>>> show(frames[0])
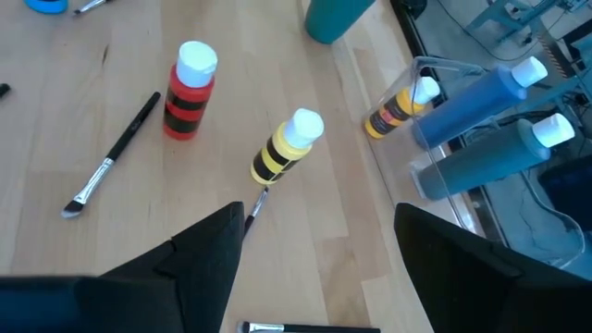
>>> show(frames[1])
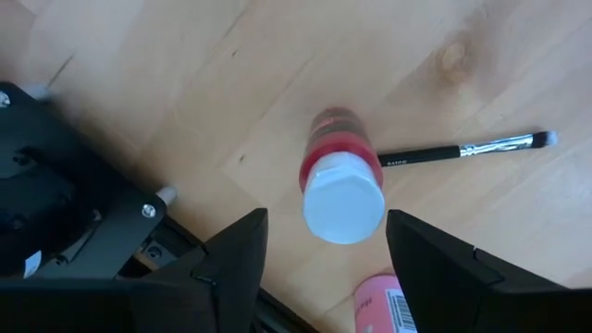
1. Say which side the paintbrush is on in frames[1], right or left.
right
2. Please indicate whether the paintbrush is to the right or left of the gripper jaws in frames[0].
left
